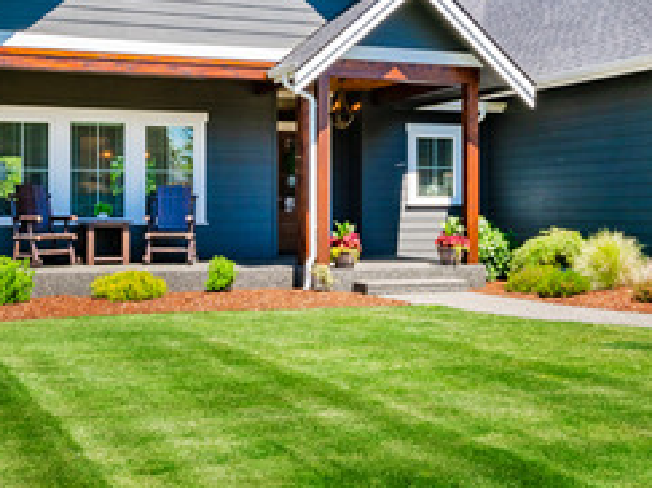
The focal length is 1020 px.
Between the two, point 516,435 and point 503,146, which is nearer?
point 516,435

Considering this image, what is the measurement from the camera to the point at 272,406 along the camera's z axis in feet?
21.3

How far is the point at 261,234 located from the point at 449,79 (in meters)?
3.93

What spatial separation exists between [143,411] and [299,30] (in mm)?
9687

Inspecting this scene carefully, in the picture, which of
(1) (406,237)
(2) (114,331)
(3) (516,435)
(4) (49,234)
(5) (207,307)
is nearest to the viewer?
(3) (516,435)

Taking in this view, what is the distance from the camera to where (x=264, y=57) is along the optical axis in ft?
48.3

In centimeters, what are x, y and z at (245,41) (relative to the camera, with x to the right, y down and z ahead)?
(-118, -294, 1475)

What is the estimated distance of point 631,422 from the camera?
612 cm

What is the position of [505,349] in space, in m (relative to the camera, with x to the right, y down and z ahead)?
(1.52, 0.90, 8.69)

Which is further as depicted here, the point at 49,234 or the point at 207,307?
the point at 49,234

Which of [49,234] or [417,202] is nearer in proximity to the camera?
[49,234]

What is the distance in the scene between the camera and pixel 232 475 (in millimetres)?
4968

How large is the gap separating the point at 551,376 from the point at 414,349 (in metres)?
1.48

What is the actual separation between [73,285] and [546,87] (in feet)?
28.5

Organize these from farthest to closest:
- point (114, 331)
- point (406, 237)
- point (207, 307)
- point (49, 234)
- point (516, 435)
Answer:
1. point (406, 237)
2. point (49, 234)
3. point (207, 307)
4. point (114, 331)
5. point (516, 435)

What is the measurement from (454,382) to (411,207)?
425 inches

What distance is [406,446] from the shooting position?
554cm

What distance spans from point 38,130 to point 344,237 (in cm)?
485

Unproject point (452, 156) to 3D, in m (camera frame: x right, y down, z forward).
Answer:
(2.25, -1.57, 18.43)

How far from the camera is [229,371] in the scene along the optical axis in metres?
7.66

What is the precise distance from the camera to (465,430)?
5900mm

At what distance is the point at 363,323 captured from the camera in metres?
10.3

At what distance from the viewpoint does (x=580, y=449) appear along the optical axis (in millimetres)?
5494
